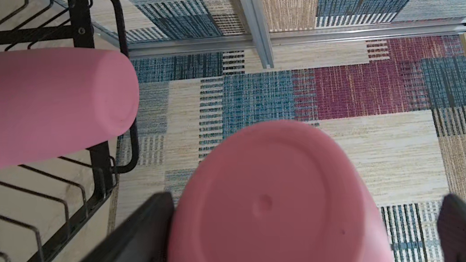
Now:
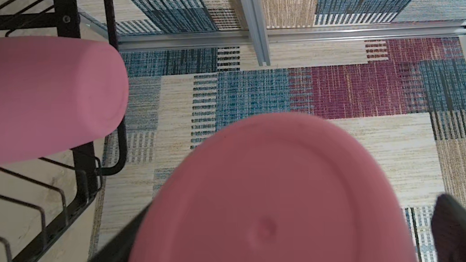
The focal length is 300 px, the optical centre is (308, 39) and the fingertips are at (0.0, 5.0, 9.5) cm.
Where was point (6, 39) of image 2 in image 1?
[29, 52]
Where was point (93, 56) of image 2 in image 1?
[106, 64]
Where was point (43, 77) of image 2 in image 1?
[64, 84]
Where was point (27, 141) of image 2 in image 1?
[51, 141]
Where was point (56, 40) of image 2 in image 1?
[73, 50]
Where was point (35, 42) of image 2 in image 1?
[54, 53]
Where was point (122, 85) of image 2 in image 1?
[133, 90]
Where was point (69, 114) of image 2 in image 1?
[87, 117]
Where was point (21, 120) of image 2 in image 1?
[47, 121]
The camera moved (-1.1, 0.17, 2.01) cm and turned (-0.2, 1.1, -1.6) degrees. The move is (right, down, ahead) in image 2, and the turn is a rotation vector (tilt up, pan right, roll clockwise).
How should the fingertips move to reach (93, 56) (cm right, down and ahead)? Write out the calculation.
Same point in image 1: (106, 64)
Lens distortion: small
Corrected for the turn = (106, 64) rotated by (0.2, -1.1, 1.6) degrees = (97, 57)
Shift in x = 97 − 93 = 4 px, too small to triangulate
Depth by eye ≈ 18.9 cm
Right of the camera = (x − centre x) × depth / focal length = (93 − 308) × 18.9 / 300 = -13.5 cm
Down from the camera = (y − centre y) × depth / focal length = (56 − 39) × 18.9 / 300 = 1.1 cm
Offset = (right, down, depth) − fingertips = (-13.5, 1.1, 18.9) − (0.0, 5.0, 9.5) = (-13.5, -3.9, 9.4) cm
Would closing now pinch that exact spot? no
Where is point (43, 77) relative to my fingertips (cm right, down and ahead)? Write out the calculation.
Same point in image 1: (64, 84)
Lens distortion: small, but non-square pixels can throw off triangulation
Depth by eye ≈ 16.8 cm
Right of the camera = (x − centre x) × depth / focal length = (43 − 308) × 16.8 / 300 = -14.8 cm
Down from the camera = (y − centre y) × depth / focal length = (77 − 39) × 16.8 / 300 = 2.1 cm
Offset = (right, down, depth) − fingertips = (-14.8, 2.1, 16.8) − (0.0, 5.0, 9.5) = (-14.8, -2.9, 7.3) cm
Would closing now pinch that exact spot? no
